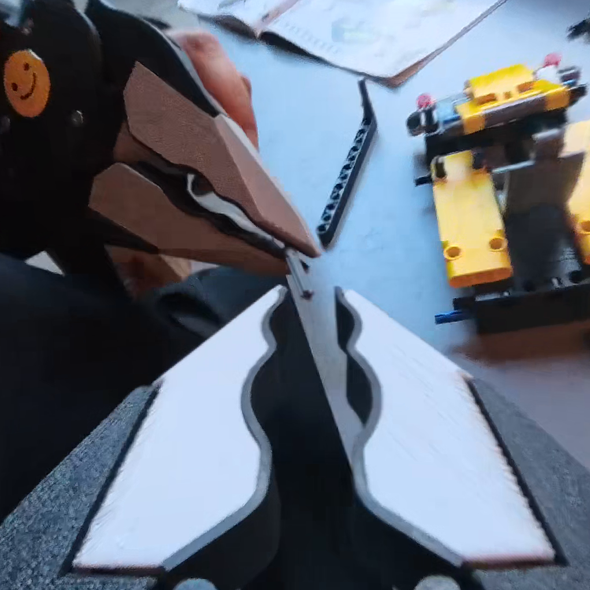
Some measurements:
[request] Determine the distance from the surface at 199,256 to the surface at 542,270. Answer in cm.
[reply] About 13.6 centimeters
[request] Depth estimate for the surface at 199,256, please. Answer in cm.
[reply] About 19.8 centimeters
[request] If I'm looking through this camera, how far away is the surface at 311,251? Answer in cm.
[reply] About 18.5 centimeters
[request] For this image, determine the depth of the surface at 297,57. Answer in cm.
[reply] About 40.4 centimeters
